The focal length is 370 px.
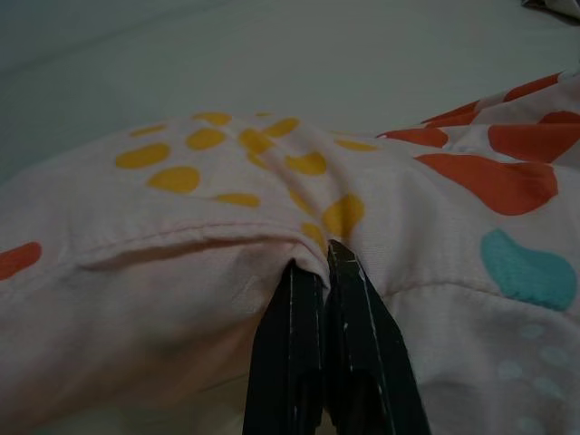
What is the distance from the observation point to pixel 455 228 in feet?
0.342

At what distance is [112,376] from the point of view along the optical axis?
0.095 metres

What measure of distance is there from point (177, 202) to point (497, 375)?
9.2cm

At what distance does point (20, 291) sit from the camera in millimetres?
88

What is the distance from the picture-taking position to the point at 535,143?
180 mm

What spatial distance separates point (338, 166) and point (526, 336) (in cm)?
7.4

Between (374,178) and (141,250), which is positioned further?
(374,178)

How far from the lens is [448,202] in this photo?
0.111m

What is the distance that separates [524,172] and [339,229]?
2.92 inches

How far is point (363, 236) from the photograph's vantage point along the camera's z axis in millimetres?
111

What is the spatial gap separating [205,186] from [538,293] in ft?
0.301

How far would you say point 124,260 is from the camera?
0.089 metres

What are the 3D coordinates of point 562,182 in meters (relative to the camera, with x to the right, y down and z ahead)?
(0.100, -0.012, 0.136)

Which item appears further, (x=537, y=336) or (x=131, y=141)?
(x=131, y=141)

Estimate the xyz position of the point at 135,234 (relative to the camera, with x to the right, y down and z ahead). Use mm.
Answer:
(-39, 5, 91)

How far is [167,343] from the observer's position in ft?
0.302

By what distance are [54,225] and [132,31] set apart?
802 millimetres

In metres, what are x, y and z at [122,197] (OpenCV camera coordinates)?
(-0.046, -0.005, 0.099)

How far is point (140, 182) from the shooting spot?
4.12 inches

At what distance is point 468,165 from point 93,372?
14.1 centimetres

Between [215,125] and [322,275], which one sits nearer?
[322,275]
